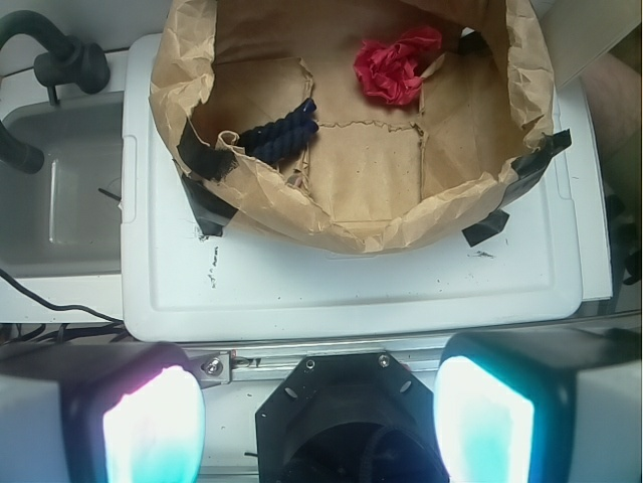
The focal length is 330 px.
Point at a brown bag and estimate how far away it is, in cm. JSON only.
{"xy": [398, 178], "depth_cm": 29.2}
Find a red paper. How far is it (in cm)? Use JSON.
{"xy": [385, 67], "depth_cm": 27.0}
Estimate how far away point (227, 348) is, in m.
0.282
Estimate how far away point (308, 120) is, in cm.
28.0
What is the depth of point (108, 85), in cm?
32.5
